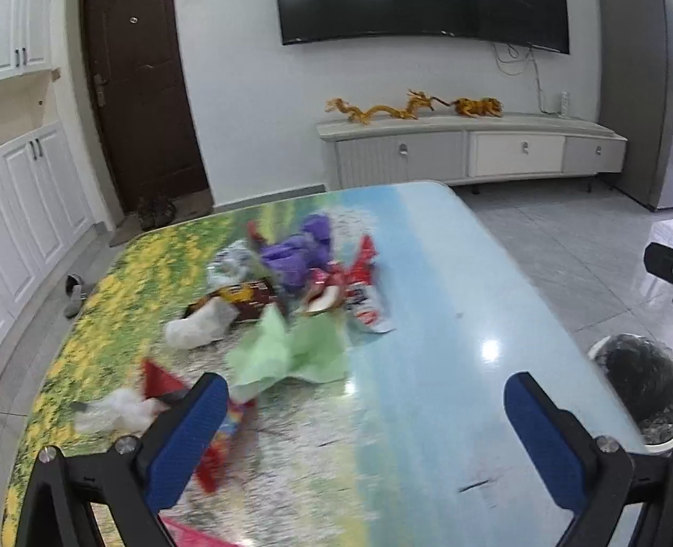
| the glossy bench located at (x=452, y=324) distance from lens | 27.1 centimeters. |
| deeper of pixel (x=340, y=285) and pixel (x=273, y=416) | Pixel (x=340, y=285). |
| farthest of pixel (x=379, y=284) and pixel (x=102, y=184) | Pixel (x=102, y=184). |
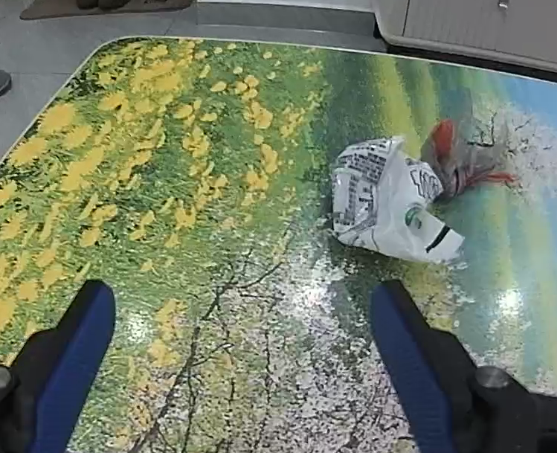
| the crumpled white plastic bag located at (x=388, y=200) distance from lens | 23.3 centimeters. |
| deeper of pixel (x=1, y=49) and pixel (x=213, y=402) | Pixel (x=1, y=49). |
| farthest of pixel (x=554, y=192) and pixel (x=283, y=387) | Pixel (x=554, y=192). |
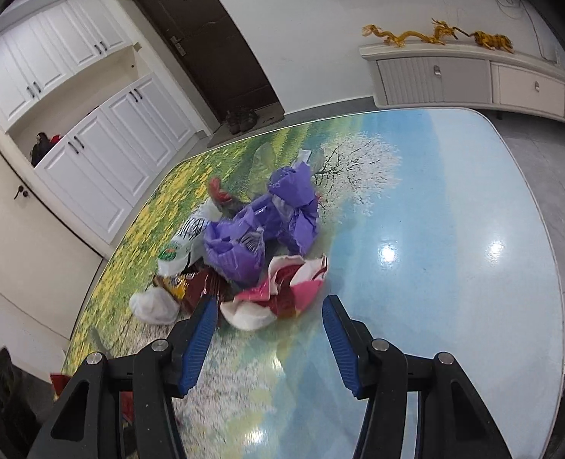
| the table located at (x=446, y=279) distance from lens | 12.0 centimeters. |
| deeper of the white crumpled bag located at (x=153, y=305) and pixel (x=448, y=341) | The white crumpled bag located at (x=153, y=305). |
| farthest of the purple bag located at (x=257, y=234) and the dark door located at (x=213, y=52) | The dark door. |
